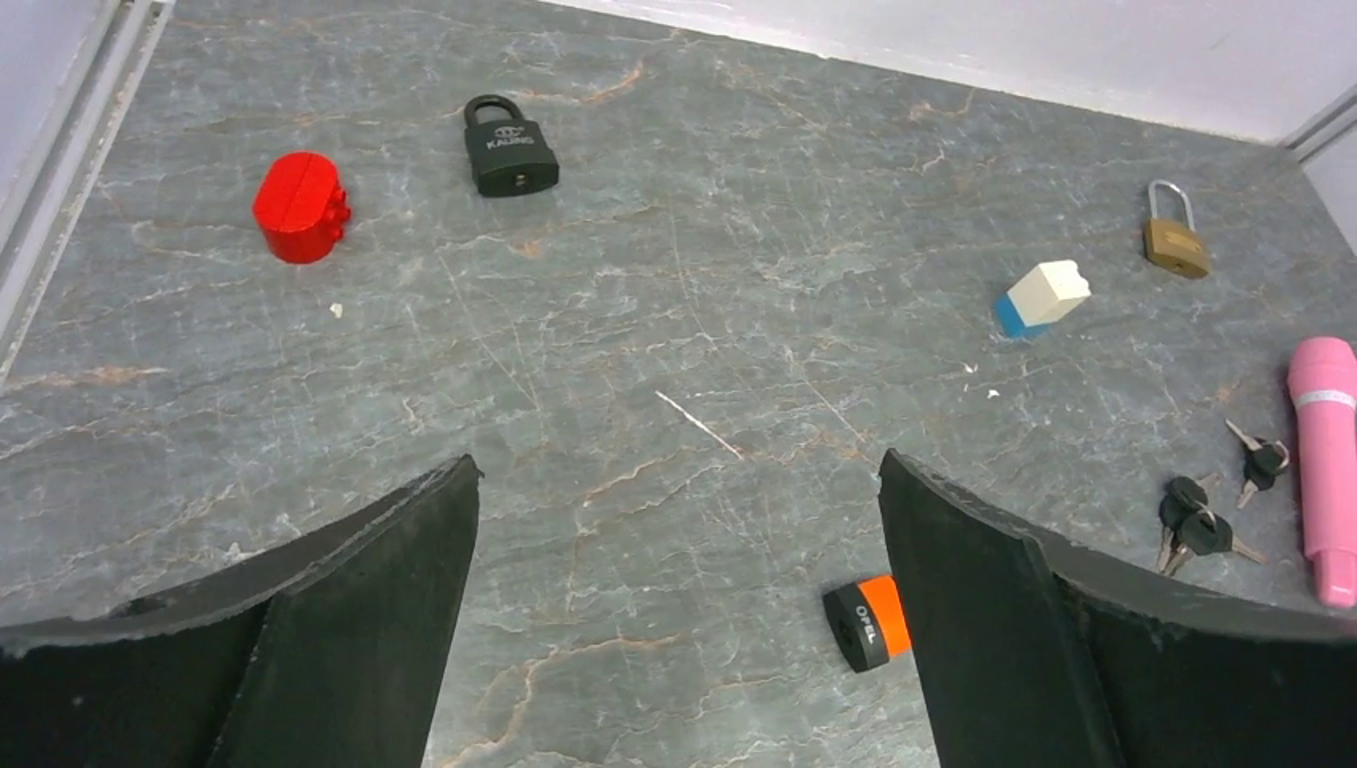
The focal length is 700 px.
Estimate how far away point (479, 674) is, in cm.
34.6
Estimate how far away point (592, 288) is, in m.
0.467
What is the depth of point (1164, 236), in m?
0.628
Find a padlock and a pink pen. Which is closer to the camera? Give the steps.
Padlock: at (516, 168), depth: about 46.7 cm
Pink pen: at (1320, 380), depth: about 56.0 cm
Depths: 46.7 < 56.0
Closer to the camera: padlock
